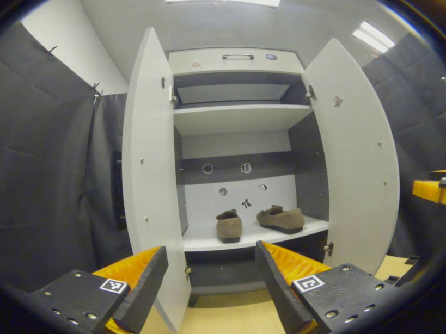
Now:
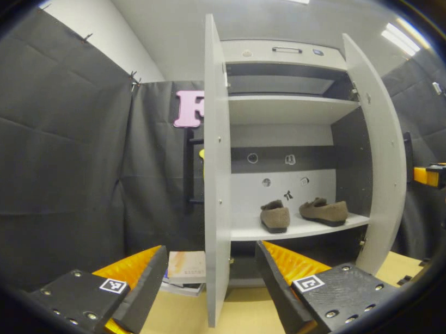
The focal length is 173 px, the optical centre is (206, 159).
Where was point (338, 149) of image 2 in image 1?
[296, 154]
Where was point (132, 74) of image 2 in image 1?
[94, 86]
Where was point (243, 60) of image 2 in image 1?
[192, 70]
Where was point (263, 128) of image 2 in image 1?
[217, 137]
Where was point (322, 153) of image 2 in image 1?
[279, 159]
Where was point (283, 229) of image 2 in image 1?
[236, 239]
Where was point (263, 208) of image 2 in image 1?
[218, 217]
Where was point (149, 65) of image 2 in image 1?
[114, 75]
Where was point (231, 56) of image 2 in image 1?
[180, 68]
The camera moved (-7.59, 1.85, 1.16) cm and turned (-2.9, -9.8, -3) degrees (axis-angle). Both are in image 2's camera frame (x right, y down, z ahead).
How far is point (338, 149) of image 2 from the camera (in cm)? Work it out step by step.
In image 1: (296, 154)
Lens distortion: too large to triangulate
Depth: about 64.4 cm
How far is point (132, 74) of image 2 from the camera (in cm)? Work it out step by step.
In image 1: (94, 86)
Lens distortion: too large to triangulate
Depth: about 125.1 cm
